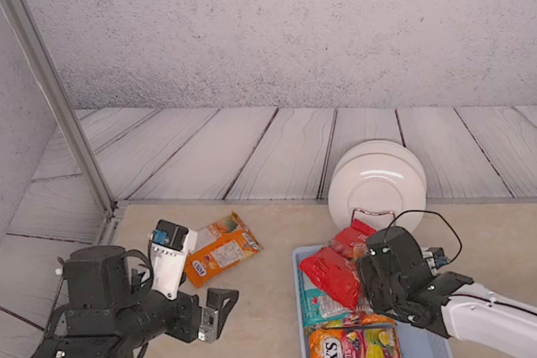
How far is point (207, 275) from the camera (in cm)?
108.5
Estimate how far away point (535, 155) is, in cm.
117.2
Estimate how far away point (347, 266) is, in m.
0.919
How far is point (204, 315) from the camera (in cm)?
66.3
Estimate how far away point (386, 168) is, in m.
1.043
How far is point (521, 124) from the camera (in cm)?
111.2
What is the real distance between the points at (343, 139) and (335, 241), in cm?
26.6
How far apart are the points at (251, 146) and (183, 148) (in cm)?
15.1
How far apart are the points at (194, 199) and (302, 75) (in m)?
0.431
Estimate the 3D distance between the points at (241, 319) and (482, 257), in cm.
52.8
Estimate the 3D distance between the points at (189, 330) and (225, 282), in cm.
44.2
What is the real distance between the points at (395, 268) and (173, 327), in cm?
30.1
